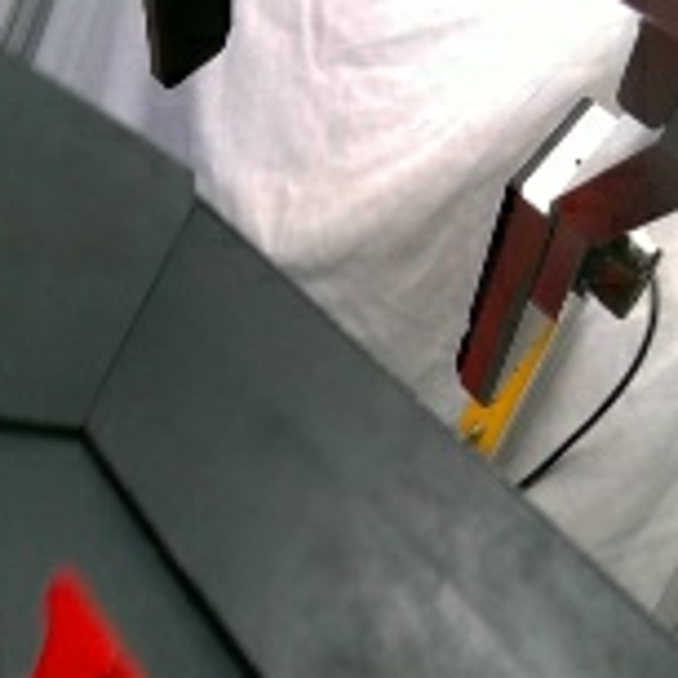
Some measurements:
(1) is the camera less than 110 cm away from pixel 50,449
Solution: yes
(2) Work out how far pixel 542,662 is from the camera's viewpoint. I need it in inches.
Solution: roughly 17.1 in
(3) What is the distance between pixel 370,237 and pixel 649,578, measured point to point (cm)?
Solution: roughly 31.3 cm
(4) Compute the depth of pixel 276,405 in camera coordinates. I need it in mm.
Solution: roughly 527 mm
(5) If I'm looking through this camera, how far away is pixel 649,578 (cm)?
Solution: roughly 55.0 cm
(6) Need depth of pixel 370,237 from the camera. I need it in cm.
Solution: roughly 65.7 cm
